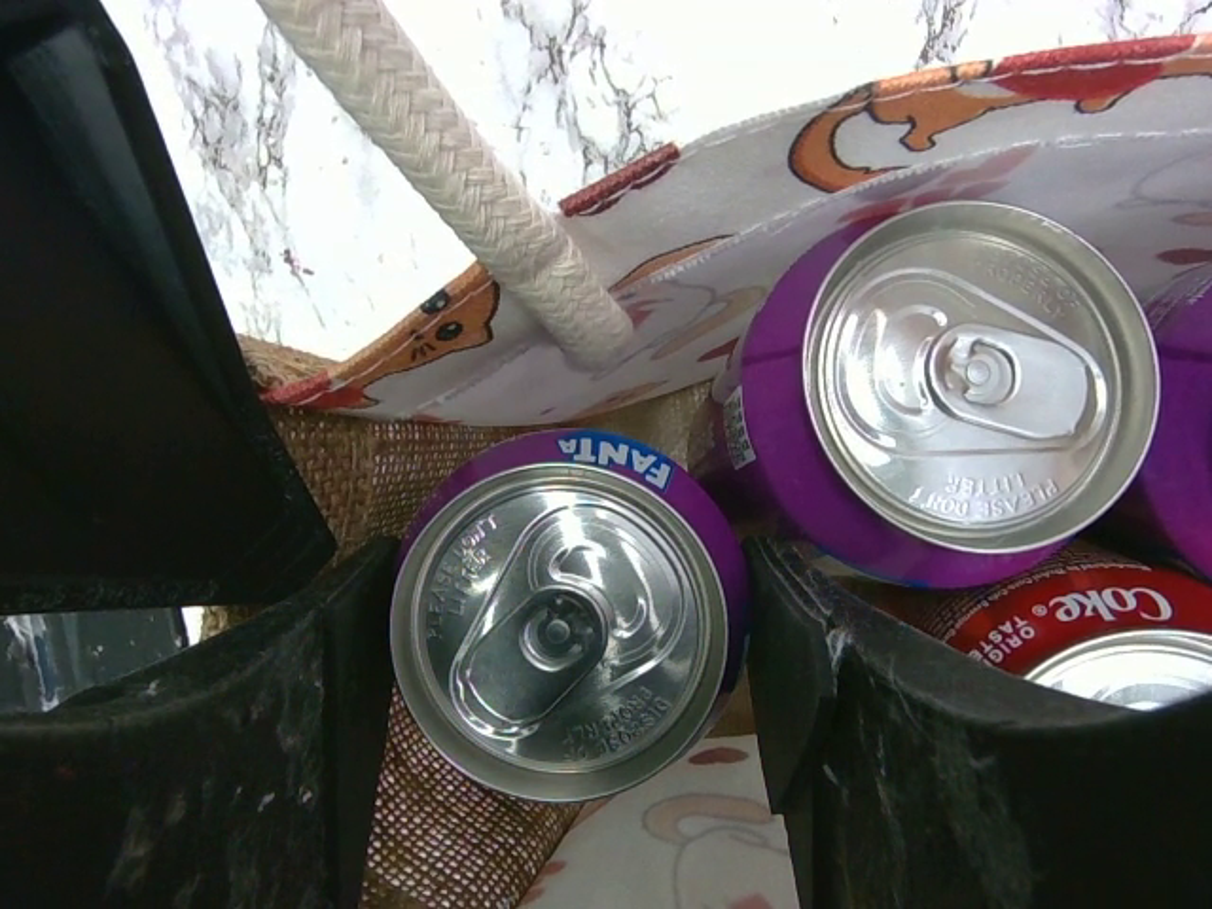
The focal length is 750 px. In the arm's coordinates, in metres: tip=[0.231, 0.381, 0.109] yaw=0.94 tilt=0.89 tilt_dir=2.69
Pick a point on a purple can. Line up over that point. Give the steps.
Purple can: at (570, 605)
Going straight down, the gripper lands at: (575, 549)
Offset right in the image ≈ 0.008 m
Offset up in the image ≈ -0.004 m
Image right, in the arm's axes = (cos(yaw), sin(yaw)) = (cos(0.94), sin(0.94)) = (0.590, 0.808)
Image up, in the arm's axes = (-sin(yaw), cos(yaw)) = (-0.808, 0.590)
Move = offset right × image right + offset up × image up = 0.008 × (0.590, 0.808) + (-0.004) × (-0.808, 0.590) = (0.008, 0.004) m
Goal = tip + move = (0.231, 0.381) + (0.008, 0.004) = (0.239, 0.385) m
Distance to move = √(0.008² + 0.004²) = 0.009 m
Lined up to begin with (within 0.02 m)? 0.009 < 0.02, so yes
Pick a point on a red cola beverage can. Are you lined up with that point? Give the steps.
Red cola beverage can: at (1101, 625)
Going straight down, the gripper lands at: (575, 549)
Offset right in the image ≈ 0.087 m
Offset up in the image ≈ -0.007 m
Image right, in the arm's axes = (cos(yaw), sin(yaw)) = (cos(0.94), sin(0.94)) = (0.590, 0.808)
Image up, in the arm's axes = (-sin(yaw), cos(yaw)) = (-0.808, 0.590)
Move = offset right × image right + offset up × image up = 0.087 × (0.590, 0.808) + (-0.007) × (-0.808, 0.590) = (0.057, 0.066) m
Goal = tip + move = (0.231, 0.381) + (0.057, 0.066) = (0.288, 0.447) m
Distance to move = √(0.057² + 0.066²) = 0.087 m
Lined up (within 0.02 m)? 0.087 ≥ 0.02, so no
